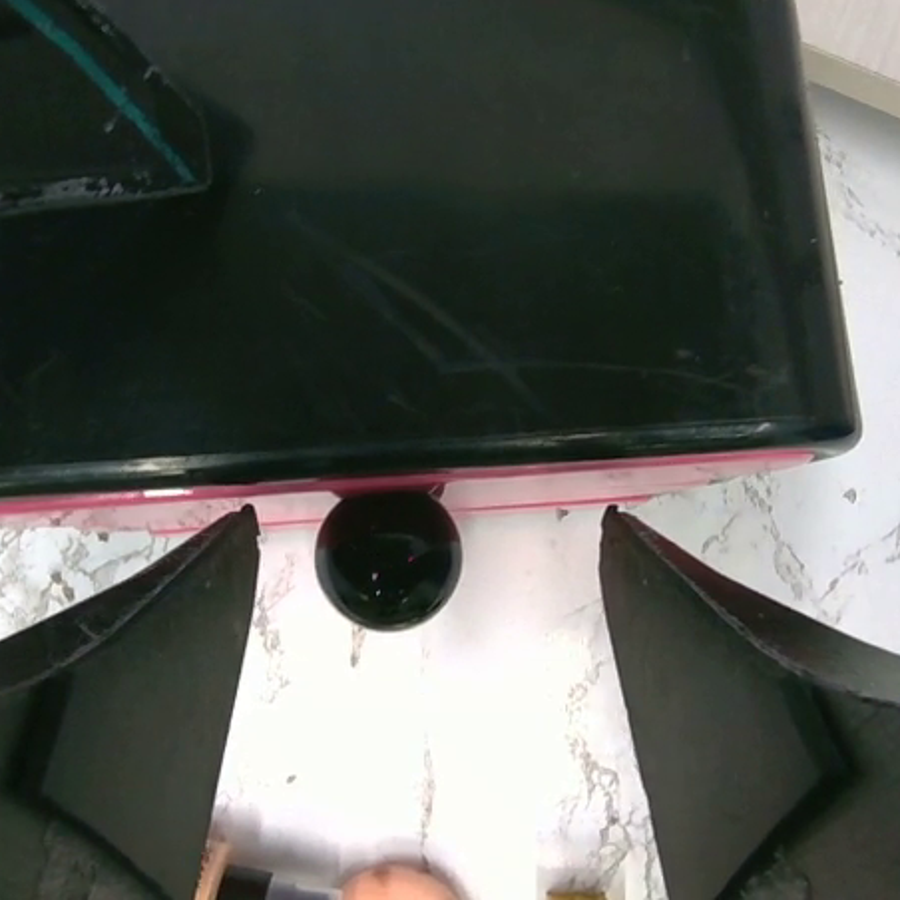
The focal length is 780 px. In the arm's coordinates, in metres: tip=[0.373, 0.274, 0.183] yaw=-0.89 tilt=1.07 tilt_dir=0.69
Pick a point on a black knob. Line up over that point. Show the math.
Black knob: pixel (389, 546)
Going straight down, the gripper lands at: (426, 534)
Gap right in the picture ≈ -0.008 m
Gap up in the picture ≈ -0.003 m
Picture right, in the arm's axes = (cos(yaw), sin(yaw)) = (cos(-0.89), sin(-0.89)) = (0.629, -0.777)
Picture up, in the arm's axes = (-sin(yaw), cos(yaw)) = (0.777, 0.629)
Move = gap right × picture right + gap up × picture up = -0.008 × (0.629, -0.777) + (-0.003) × (0.777, 0.629) = (-0.007, 0.004) m
Target = tip + move = (0.373, 0.274) + (-0.007, 0.004) = (0.366, 0.278) m
Length of the move = √((-0.007)² + 0.004²) = 0.008 m
Lined up before moving (within 0.02 m)? 0.008 < 0.02, so yes
